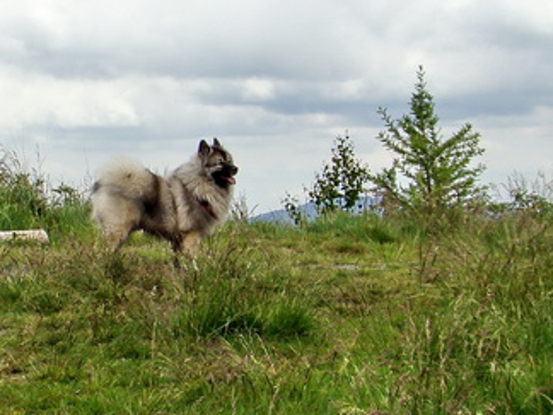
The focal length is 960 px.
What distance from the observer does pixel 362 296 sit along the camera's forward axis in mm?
7552

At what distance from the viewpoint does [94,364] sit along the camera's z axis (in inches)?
213

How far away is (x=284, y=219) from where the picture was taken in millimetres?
13998

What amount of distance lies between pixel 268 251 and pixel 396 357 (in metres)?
4.14

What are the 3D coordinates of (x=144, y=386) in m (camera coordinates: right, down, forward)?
(-0.69, 0.94, 4.98)

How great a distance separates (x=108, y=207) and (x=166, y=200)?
2.03 ft

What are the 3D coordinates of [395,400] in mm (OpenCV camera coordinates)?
(373, 620, 3168)

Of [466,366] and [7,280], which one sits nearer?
[466,366]

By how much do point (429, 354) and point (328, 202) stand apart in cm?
1414

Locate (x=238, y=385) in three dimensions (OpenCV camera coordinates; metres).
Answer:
(-0.19, 0.85, 4.64)

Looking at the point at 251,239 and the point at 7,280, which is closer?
the point at 7,280

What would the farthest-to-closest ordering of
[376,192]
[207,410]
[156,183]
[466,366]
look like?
[376,192]
[156,183]
[207,410]
[466,366]

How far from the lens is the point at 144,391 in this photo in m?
4.80

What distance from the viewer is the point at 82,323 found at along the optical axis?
6218mm

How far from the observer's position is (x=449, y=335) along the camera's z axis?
12.1ft

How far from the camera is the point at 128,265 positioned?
24.7ft

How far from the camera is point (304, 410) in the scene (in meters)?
4.32

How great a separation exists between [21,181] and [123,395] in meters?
8.37

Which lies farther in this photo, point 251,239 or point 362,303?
point 251,239

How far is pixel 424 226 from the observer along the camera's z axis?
1021 centimetres

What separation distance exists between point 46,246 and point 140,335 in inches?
118

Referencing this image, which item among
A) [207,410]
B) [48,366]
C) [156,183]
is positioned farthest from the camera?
[156,183]

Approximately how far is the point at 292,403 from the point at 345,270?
4.99m
